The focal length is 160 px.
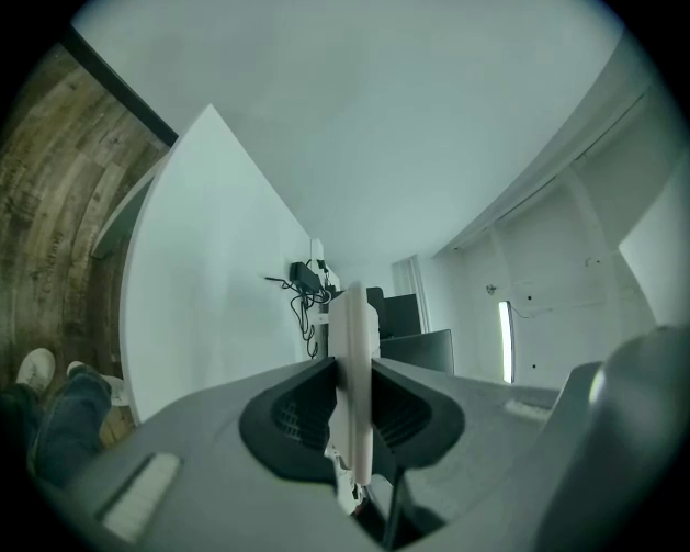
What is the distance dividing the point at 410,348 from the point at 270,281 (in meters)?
0.376

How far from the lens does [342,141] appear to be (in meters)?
0.655

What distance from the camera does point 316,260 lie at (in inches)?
20.20

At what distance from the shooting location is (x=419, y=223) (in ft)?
4.684

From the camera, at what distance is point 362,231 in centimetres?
146.2

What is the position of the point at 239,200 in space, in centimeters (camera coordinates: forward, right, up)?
(21.4, -16.0, 11.5)

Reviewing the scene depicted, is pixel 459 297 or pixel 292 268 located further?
pixel 459 297

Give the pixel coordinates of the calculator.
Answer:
(351,323)

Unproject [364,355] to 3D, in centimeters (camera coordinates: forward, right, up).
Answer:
(8.7, 1.1, -4.4)

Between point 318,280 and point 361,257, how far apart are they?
1.624 m

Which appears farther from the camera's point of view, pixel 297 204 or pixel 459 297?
pixel 459 297

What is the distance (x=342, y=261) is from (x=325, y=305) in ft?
5.147

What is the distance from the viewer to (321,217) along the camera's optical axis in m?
1.193

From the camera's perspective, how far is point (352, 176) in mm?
870

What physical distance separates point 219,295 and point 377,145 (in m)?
0.910

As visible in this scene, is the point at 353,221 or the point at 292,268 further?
the point at 353,221

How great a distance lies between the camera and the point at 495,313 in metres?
1.614

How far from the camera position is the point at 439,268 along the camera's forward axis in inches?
88.71
